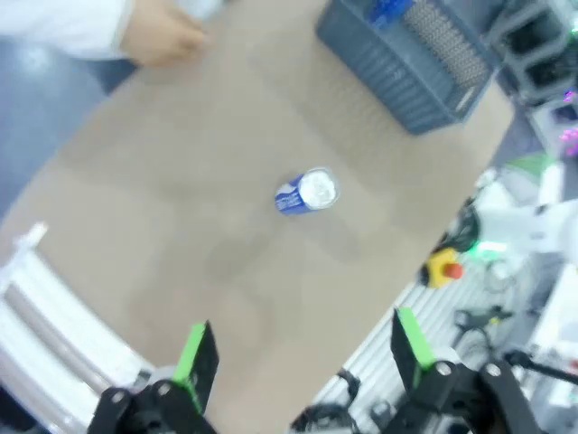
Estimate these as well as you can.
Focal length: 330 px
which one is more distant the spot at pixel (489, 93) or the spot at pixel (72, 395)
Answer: spot at pixel (489, 93)
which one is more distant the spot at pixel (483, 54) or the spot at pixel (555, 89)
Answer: spot at pixel (555, 89)
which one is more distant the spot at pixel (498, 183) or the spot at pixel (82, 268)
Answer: spot at pixel (498, 183)
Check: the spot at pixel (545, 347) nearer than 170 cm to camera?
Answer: yep
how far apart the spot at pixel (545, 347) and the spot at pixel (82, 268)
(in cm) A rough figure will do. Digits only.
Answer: 118
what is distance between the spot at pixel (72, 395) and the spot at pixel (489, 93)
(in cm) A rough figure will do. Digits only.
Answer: 107
